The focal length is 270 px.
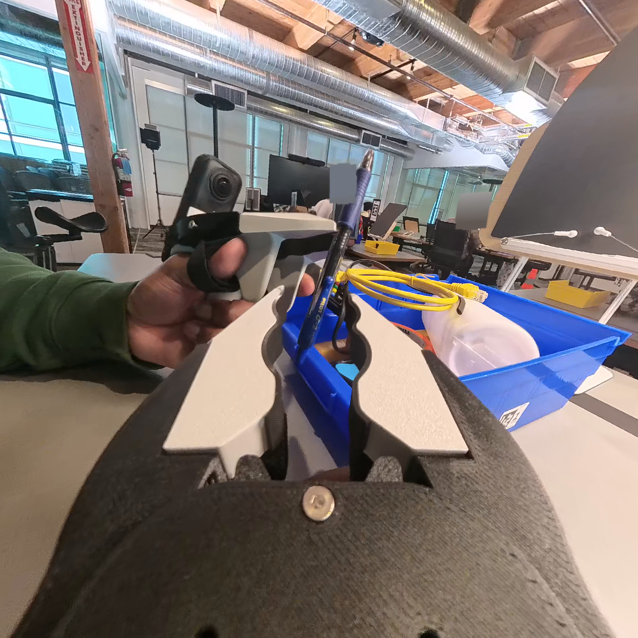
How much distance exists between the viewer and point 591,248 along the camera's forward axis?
0.391 m

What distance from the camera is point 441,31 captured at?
8.224 ft

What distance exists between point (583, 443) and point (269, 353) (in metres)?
0.340

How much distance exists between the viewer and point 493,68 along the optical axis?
9.745 feet

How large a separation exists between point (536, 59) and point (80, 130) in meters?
4.671

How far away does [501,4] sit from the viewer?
276.9 centimetres

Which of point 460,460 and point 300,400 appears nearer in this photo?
point 460,460

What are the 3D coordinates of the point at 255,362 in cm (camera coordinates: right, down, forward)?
(-2.1, 1.4, 8.7)

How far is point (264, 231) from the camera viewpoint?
0.172 metres

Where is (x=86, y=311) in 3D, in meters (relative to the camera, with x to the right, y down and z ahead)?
(-0.200, -0.006, 0.230)

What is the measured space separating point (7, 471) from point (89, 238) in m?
3.949

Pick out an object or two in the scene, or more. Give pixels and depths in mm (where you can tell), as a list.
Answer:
- yellow cable [397, 282]
- blue bin [538, 376]: 200 mm
- white bottle [480, 338]: 219 mm

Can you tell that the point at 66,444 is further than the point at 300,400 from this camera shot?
No

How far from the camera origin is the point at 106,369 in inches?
10.63

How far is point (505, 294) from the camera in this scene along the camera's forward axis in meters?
0.358

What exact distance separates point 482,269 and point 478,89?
229.5 cm

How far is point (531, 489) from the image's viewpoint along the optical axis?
0.187ft

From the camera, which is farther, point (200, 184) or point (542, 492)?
point (200, 184)
